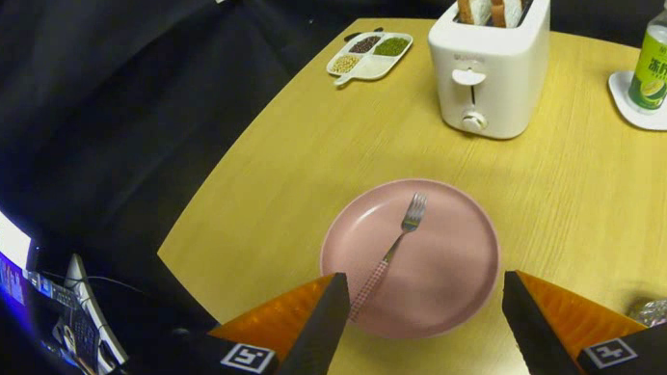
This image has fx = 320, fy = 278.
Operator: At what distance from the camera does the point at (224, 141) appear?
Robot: Approximately 103.0 centimetres
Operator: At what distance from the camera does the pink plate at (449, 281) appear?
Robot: Approximately 30.4 centimetres
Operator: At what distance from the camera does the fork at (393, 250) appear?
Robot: Approximately 35.1 centimetres
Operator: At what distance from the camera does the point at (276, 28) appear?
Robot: Approximately 91.1 centimetres
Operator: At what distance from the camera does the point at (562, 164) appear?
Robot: Approximately 31.8 centimetres
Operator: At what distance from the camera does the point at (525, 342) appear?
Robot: Approximately 9.5 centimetres
